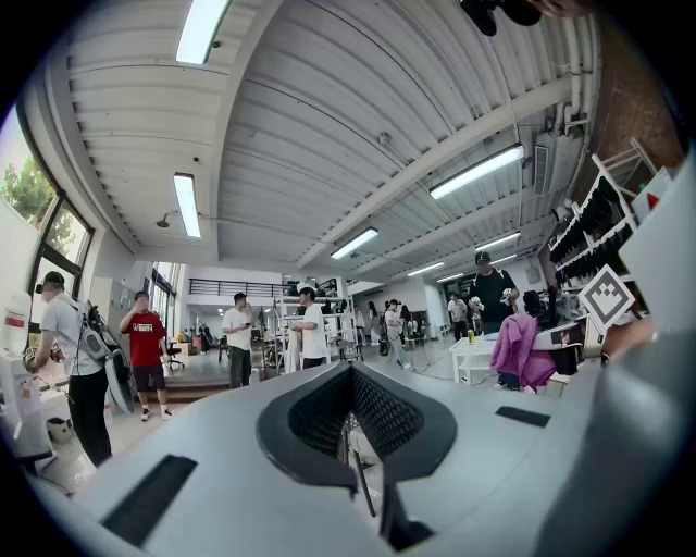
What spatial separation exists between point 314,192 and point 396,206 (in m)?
1.345

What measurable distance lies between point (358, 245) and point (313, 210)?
98.5 cm

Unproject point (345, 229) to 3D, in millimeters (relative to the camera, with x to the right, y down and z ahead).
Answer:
(-38, -870, 2688)

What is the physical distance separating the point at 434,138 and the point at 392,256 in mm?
3082

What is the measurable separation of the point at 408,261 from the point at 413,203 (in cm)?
290.2

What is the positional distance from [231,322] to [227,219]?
1652 mm

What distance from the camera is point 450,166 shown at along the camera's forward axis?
172.1 cm

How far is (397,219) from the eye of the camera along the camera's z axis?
2.906 meters

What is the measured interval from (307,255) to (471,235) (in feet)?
14.028

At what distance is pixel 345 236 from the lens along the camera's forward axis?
338.1 centimetres

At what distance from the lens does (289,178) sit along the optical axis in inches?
69.89

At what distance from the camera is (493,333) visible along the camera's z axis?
56.91 inches

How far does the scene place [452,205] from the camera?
2532mm

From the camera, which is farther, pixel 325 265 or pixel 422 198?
pixel 325 265

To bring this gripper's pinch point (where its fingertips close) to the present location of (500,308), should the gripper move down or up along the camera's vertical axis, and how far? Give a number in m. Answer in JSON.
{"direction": "down", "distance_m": 0.262}

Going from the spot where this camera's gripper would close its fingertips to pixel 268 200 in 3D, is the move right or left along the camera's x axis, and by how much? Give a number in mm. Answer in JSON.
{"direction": "left", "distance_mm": 1123}

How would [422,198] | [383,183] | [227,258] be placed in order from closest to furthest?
1. [383,183]
2. [422,198]
3. [227,258]

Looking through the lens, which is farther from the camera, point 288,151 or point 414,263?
point 414,263

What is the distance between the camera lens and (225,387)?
7.552 feet

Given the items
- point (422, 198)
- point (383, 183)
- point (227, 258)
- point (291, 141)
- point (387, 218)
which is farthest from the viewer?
point (227, 258)

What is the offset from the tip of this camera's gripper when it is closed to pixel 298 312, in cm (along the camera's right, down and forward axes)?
(-112.4, 67.7, 352.3)

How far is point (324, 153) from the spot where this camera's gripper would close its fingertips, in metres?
2.019

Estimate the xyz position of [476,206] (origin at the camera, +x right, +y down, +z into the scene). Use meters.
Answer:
(2.496, -1.445, 2.541)

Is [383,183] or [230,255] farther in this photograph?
[230,255]

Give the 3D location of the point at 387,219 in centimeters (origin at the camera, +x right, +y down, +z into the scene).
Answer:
(74.1, -114.0, 289.1)

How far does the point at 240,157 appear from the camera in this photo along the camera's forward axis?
1321mm

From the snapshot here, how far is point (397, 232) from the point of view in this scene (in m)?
3.383
